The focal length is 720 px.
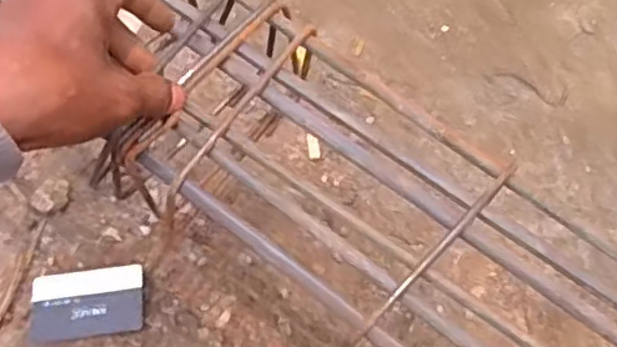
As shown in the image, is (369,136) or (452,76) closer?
(369,136)

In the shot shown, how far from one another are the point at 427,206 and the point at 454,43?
1.129ft

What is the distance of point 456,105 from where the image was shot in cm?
66.0

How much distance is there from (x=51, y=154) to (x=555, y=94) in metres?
0.463

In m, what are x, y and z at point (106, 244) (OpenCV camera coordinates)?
(-0.170, 0.060, 0.623)

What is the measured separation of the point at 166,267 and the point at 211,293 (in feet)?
0.148

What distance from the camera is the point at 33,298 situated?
595 millimetres

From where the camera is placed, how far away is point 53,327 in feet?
1.930

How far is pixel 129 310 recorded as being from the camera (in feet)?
1.937

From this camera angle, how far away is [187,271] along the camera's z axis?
612mm

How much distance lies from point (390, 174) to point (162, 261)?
280 mm

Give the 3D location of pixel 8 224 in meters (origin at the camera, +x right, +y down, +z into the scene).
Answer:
(-0.251, 0.043, 0.624)

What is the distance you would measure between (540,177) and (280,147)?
0.235 metres

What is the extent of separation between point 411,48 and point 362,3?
0.072m

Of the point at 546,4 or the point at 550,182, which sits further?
the point at 546,4

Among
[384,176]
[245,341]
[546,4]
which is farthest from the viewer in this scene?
[546,4]

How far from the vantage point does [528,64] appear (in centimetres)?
68.6

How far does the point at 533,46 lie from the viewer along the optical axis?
696 mm

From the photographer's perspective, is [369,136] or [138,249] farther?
[138,249]

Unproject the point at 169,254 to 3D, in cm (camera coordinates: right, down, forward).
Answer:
(-11.7, 6.8, 61.9)

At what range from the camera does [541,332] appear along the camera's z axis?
563 mm

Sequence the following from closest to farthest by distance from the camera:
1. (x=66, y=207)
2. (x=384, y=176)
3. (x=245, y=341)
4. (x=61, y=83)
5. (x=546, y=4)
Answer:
1. (x=61, y=83)
2. (x=384, y=176)
3. (x=245, y=341)
4. (x=66, y=207)
5. (x=546, y=4)

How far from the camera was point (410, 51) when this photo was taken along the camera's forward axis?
0.694 metres
